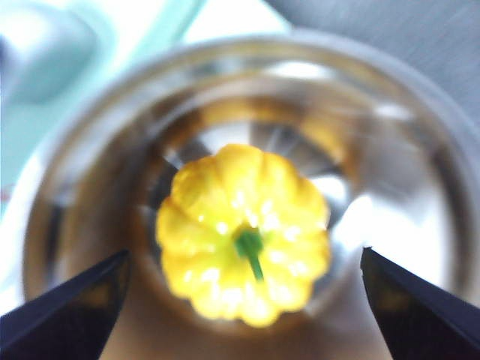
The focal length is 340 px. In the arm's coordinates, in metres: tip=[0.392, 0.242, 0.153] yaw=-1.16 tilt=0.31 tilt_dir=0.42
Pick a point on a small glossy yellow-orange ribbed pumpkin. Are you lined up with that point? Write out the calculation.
Small glossy yellow-orange ribbed pumpkin: pixel (244, 230)
Spot straight below the gripper: (248, 250)
Error right in the image ≈ -0.001 m
Error up in the image ≈ 0.008 m
Image right, in the arm's axes = (cos(yaw), sin(yaw)) = (cos(-1.16), sin(-1.16)) = (0.399, -0.917)
Image up, in the arm's axes = (-sin(yaw), cos(yaw)) = (0.917, 0.399)
Move = error right · image right + error up · image up = -0.001 · (0.399, -0.917) + 0.008 · (0.917, 0.399) = (0.007, 0.004) m
New position = tip + move = (0.392, 0.242) + (0.007, 0.004) = (0.399, 0.246) m
Length of the move = √(0.007² + 0.004²) = 0.008 m
Lined up (within 0.02 m)? 0.008 < 0.02, so yes
